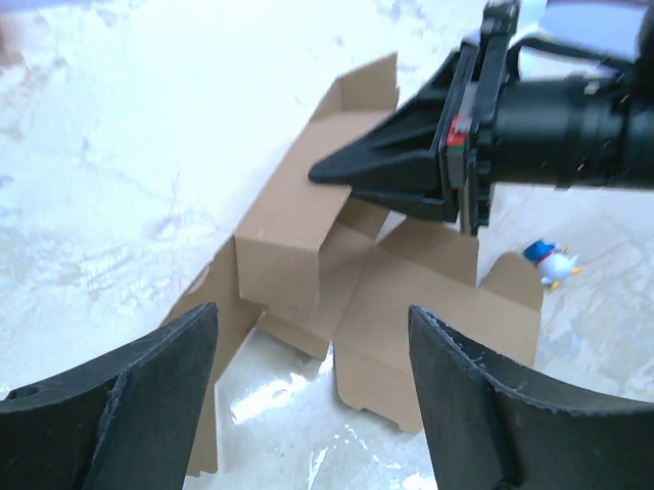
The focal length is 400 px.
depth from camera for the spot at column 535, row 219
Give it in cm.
41.5 centimeters.
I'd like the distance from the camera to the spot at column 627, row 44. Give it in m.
0.573 meters.
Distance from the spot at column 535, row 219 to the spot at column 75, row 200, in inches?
17.5 inches.
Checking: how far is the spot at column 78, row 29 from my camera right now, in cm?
45.8 centimeters.
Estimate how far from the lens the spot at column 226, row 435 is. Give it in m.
0.271 meters.
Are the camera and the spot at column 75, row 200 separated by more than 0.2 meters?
Yes.
